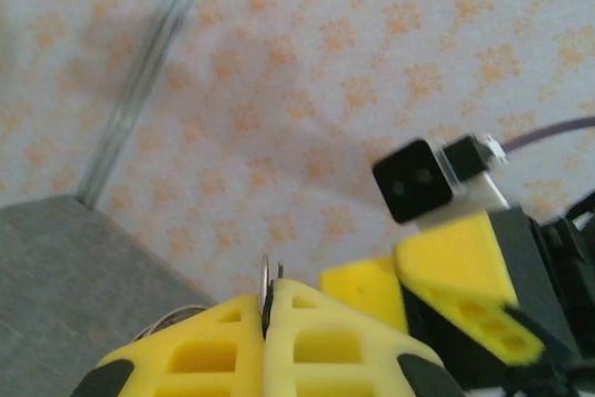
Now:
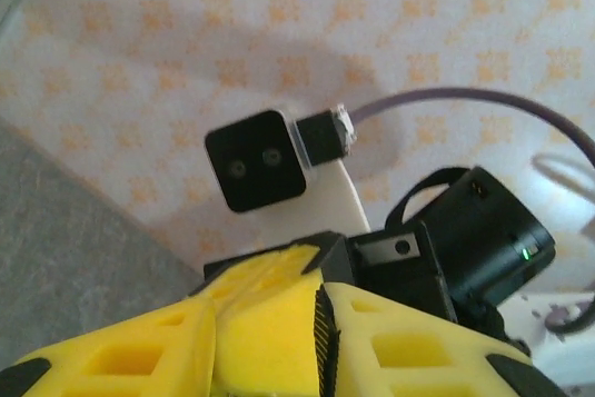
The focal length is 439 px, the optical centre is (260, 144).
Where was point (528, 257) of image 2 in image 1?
moved
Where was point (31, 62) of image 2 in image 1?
[143, 175]
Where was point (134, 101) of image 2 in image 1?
[230, 201]
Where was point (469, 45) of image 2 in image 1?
[569, 98]
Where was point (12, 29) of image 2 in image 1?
[128, 149]
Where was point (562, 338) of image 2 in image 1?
out of view
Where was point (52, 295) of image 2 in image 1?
hidden
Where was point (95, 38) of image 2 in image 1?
[194, 147]
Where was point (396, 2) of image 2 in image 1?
[474, 69]
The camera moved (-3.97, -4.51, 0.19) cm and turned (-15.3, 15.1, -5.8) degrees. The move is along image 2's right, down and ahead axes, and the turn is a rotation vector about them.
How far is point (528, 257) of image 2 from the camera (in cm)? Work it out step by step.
Same point in image 1: it moved, so can't triangulate
Depth ≈ 21.7 cm
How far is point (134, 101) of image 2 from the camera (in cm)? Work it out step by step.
Same point in image 1: (230, 201)
Lens distortion: small
Without the rotation = (230, 201) rotated by (15.3, -15.1, 5.8) degrees = (108, 73)
Parallax in y = 73 − 101 = -28 px
Pixels from centre = 73 − 144 = -71 px
Depth = (focal length × move down − pixels from centre × move ahead) ÷ parallax = (439 × (-4.51) − (-71) × 0.19) ÷ (-28) = (-1979.89 − (-13.49)) ÷ (-28) = -1966.4 ÷ (-28) = 70.2 cm
